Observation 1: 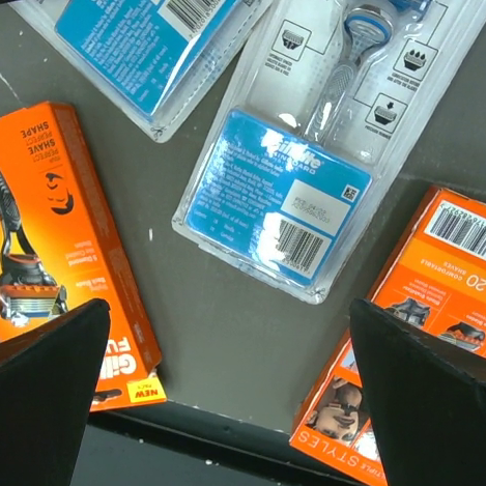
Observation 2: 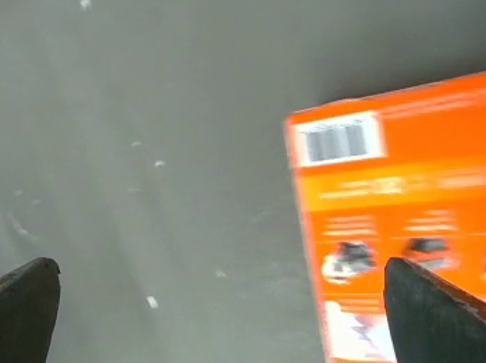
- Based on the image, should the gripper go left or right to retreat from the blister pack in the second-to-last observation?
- Left
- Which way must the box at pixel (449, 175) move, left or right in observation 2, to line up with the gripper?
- Left
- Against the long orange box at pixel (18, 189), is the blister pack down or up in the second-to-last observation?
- Up
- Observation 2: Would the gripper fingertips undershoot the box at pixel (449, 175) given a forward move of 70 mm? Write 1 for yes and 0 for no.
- 0
